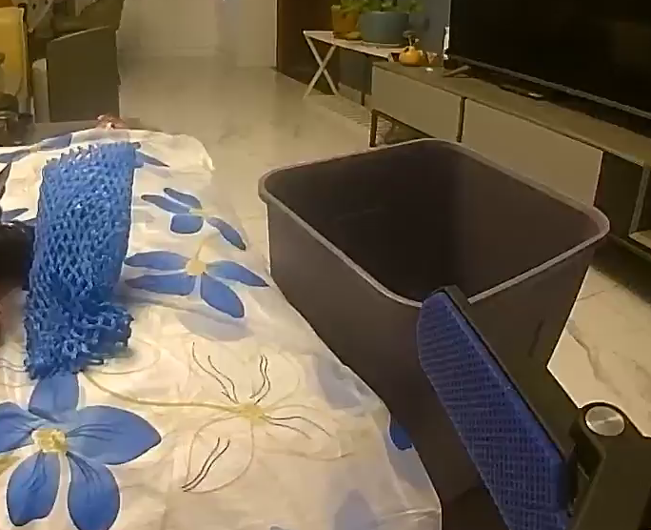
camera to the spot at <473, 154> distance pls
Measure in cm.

About 51.8 centimetres.

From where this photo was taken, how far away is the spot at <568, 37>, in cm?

Roughly 172.3 centimetres.

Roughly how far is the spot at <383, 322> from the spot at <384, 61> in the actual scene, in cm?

Approximately 225.8 centimetres.

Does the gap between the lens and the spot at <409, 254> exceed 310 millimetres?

Yep

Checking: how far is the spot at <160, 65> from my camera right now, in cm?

I'd say 444.8 centimetres.

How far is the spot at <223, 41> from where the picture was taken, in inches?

Depth: 184.2 inches.

